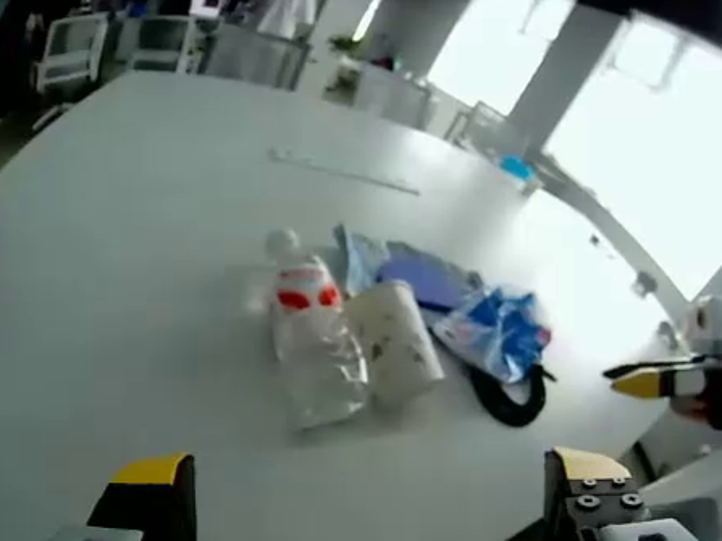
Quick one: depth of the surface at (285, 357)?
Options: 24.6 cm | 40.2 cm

24.6 cm

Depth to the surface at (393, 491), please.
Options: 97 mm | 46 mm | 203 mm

203 mm

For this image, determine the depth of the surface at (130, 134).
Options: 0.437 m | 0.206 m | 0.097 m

0.437 m

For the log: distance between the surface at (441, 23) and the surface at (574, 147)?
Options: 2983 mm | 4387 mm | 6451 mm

2983 mm

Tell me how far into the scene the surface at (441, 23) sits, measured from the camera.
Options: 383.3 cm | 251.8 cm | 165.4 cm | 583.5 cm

383.3 cm

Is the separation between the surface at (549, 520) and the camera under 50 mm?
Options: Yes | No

No

